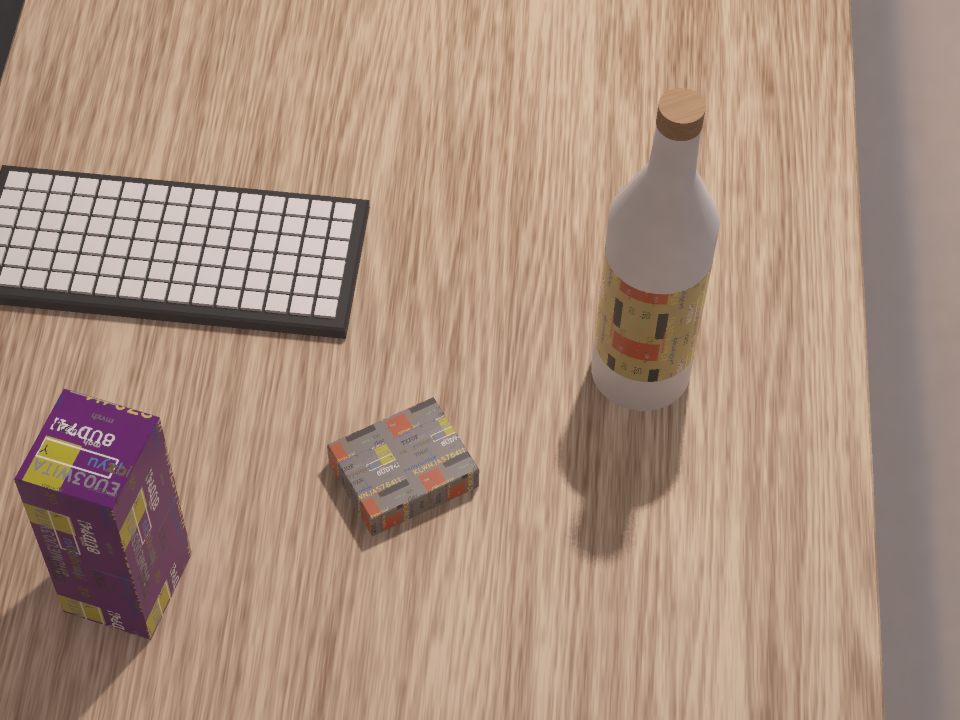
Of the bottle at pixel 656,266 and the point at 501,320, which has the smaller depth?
the bottle at pixel 656,266
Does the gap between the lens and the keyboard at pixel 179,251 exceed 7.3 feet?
nope
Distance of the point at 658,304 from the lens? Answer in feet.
4 feet
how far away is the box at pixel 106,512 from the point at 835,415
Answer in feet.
2 feet
